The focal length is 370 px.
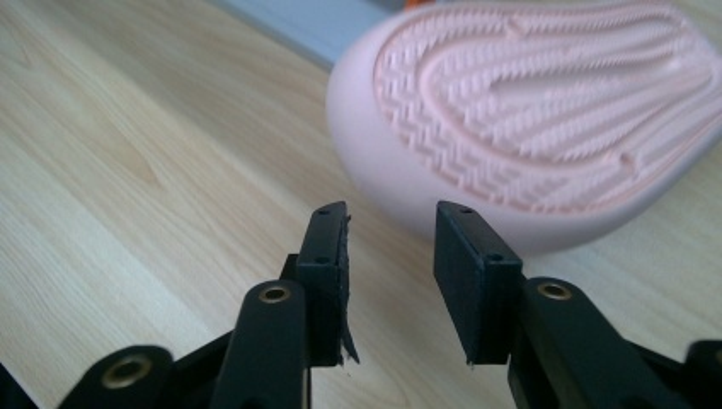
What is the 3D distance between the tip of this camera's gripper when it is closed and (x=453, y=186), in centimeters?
2.6

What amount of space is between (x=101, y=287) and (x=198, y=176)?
8.3 cm

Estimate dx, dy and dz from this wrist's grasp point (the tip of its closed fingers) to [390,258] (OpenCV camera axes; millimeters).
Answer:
(9, 24, 99)

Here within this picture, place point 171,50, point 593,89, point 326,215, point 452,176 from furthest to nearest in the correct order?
point 171,50, point 593,89, point 452,176, point 326,215

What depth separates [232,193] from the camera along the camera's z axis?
22.7 centimetres

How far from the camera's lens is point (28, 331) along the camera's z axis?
0.203m

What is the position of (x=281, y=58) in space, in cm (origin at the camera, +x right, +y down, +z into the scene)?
(-5.5, -10.3, 26.1)

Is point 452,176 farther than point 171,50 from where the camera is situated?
No

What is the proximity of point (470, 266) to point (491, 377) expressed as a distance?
0.142m

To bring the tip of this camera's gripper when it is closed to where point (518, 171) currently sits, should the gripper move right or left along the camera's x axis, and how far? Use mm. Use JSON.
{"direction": "right", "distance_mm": 47}

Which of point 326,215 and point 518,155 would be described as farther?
point 518,155

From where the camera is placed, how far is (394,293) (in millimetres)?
205

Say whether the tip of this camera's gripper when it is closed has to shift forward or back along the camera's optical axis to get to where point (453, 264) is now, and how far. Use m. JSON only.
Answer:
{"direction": "back", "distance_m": 0.023}

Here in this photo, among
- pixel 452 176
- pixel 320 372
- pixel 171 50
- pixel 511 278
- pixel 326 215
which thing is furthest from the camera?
pixel 171 50

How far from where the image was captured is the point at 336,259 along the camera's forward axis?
3.06 inches

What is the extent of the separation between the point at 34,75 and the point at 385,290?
0.288m

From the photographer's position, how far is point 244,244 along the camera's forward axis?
0.216 m

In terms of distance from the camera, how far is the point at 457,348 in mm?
195

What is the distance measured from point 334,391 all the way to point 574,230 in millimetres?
137

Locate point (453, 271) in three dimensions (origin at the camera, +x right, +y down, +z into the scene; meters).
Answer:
(0.022, 0.016, 0.089)

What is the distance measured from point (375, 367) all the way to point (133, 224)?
165mm

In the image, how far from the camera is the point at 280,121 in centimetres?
24.4

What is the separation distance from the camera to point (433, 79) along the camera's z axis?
13.9 centimetres

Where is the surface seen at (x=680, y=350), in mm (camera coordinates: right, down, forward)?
(167, 76, 192)

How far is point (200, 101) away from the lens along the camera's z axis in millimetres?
251

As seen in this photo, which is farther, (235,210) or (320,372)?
(235,210)

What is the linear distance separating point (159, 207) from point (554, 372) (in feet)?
0.751
